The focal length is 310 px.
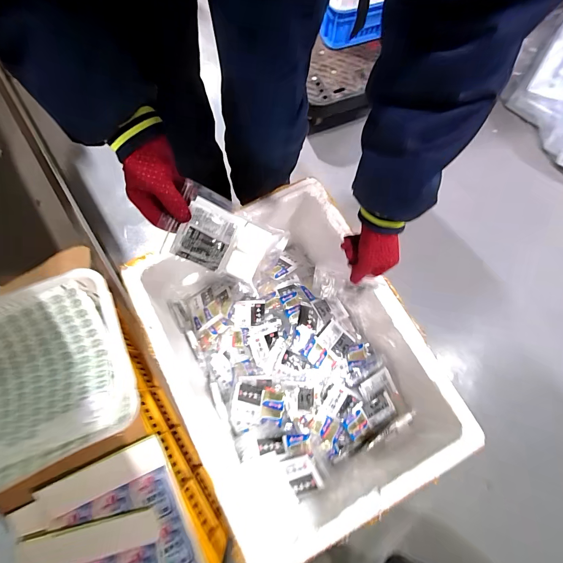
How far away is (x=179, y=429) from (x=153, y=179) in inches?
21.40

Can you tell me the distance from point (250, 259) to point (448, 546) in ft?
2.592

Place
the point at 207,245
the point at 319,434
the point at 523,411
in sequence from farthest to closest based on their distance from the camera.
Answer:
the point at 523,411 → the point at 319,434 → the point at 207,245

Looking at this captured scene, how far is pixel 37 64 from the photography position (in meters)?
0.290

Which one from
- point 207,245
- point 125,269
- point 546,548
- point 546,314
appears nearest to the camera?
point 207,245

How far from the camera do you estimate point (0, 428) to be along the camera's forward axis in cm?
44.9

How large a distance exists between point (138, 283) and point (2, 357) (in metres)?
0.240

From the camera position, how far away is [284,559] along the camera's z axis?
1.539 feet

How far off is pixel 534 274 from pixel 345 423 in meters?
0.851

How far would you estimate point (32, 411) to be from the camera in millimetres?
456

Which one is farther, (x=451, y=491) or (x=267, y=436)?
(x=451, y=491)

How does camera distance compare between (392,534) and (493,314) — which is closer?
(392,534)

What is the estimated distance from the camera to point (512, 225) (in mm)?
1136

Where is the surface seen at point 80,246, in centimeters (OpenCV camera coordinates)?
(-44.5, -7.5, 67.3)

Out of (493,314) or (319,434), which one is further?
(493,314)

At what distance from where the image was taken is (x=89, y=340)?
0.494 m

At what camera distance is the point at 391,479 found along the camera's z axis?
20.33 inches

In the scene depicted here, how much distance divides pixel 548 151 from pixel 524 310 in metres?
0.547

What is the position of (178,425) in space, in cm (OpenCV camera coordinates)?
(-23.0, 32.0, 66.8)

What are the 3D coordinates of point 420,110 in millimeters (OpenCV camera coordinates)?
(131, -162, 315)

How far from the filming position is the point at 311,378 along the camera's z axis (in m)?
0.691

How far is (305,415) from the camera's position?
669 mm

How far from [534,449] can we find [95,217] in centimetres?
139.0
